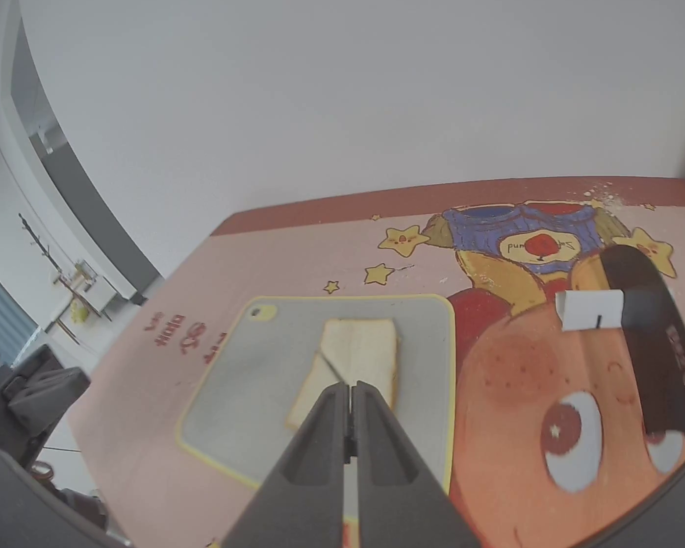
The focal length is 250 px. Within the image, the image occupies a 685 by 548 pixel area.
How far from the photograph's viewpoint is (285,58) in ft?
1.137

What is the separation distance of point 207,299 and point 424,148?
435mm

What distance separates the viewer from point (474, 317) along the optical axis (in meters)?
0.219

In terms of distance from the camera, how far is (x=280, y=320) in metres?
0.297

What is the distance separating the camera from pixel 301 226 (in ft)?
1.503

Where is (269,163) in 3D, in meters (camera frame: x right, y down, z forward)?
(-0.160, -0.236, 0.513)

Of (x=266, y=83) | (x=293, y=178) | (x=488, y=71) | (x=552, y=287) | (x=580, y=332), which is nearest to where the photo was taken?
(x=580, y=332)

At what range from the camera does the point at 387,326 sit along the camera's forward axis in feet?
0.747

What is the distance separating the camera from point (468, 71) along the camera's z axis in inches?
10.83

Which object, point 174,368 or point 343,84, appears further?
point 343,84

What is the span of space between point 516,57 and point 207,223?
0.848 meters

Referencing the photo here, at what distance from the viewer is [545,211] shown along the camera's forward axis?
28.0 centimetres

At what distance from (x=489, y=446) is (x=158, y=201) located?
1.051m

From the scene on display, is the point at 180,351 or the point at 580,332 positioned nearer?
the point at 580,332

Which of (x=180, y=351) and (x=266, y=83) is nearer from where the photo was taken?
(x=180, y=351)

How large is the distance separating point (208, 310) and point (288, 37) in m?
0.466

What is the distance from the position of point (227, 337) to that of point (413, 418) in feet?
0.777

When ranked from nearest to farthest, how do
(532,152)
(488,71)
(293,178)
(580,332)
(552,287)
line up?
(580,332) < (552,287) < (488,71) < (532,152) < (293,178)

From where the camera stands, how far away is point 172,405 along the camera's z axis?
25.1cm

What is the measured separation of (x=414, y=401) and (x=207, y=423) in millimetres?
202

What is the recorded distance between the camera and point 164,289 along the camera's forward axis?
46.6 centimetres

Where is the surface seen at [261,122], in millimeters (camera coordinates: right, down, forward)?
(-167, -302, 451)

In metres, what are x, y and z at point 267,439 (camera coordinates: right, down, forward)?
(-0.065, 0.143, 0.196)
